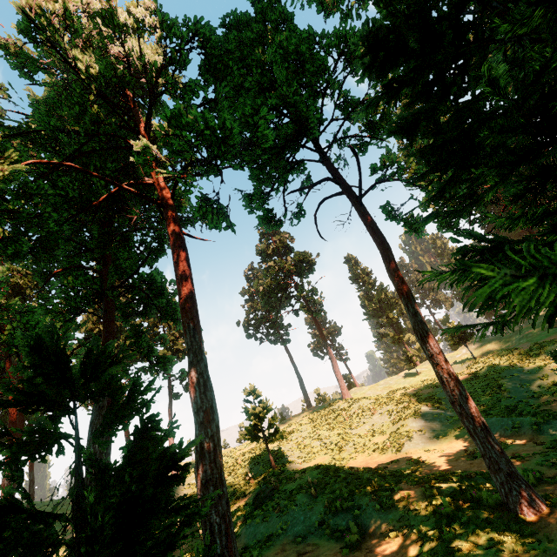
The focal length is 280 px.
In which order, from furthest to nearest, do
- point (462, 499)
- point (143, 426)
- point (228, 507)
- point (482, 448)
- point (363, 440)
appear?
point (363, 440) > point (462, 499) > point (482, 448) > point (228, 507) > point (143, 426)

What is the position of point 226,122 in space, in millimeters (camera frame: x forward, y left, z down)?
(8109, 1508, -4549)

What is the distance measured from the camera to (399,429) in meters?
19.3

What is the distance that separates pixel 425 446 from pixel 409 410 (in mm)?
4413

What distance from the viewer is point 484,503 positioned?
26.1 feet

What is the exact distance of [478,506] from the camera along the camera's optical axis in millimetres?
7992

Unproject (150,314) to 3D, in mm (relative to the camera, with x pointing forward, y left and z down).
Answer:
(20297, 9292, 2632)

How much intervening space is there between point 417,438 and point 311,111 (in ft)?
64.2

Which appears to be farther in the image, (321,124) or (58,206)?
(58,206)

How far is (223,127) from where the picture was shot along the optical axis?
8.51m

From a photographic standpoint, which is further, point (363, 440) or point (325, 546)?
point (363, 440)

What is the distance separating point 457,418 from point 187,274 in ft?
64.5

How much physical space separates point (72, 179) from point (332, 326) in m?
50.9

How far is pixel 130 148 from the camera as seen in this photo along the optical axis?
42.2ft

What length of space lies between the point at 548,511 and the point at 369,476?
8.37 m

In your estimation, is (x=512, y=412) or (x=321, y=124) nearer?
(x=321, y=124)

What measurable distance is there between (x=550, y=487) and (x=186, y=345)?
1228 cm

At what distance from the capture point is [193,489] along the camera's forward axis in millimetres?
25297

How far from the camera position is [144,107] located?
18141 millimetres

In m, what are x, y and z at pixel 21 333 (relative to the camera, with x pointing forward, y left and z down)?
(3.29, 3.04, 0.65)

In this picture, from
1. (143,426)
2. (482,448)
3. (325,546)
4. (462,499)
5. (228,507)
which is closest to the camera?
(143,426)

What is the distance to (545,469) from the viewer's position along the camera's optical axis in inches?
402

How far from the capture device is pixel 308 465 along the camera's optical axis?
2086 cm
